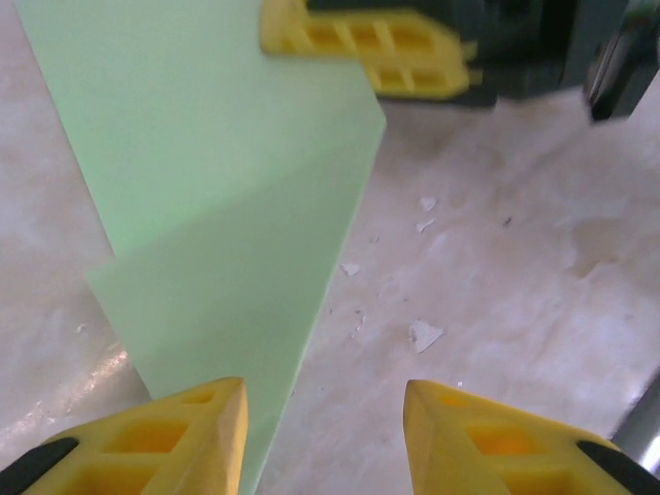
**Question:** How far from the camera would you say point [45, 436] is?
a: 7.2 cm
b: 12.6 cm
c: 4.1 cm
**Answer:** b: 12.6 cm

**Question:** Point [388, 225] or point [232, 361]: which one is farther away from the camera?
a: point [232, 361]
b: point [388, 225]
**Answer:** b: point [388, 225]

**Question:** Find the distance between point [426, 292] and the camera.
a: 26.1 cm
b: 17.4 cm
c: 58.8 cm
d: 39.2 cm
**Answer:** b: 17.4 cm

